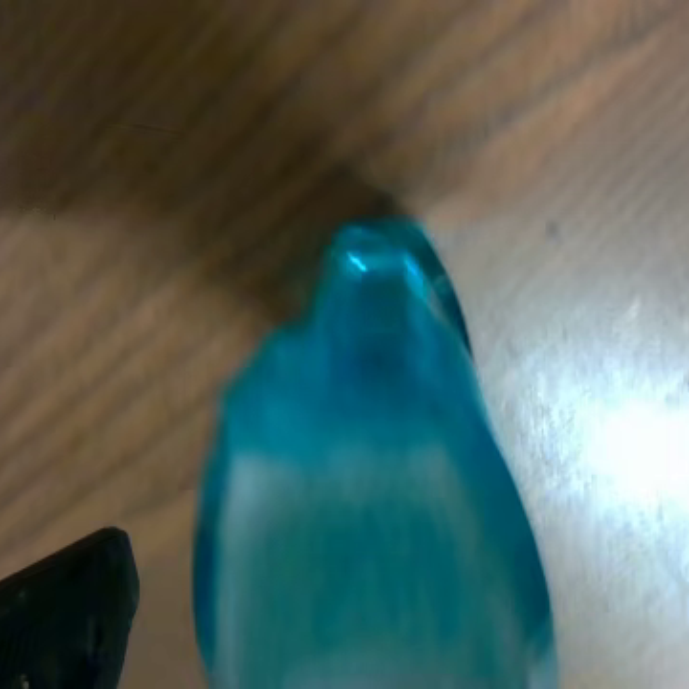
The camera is 7.1 in above the table.
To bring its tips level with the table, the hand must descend 3.9 in.
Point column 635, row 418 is 0.0 in above the table.
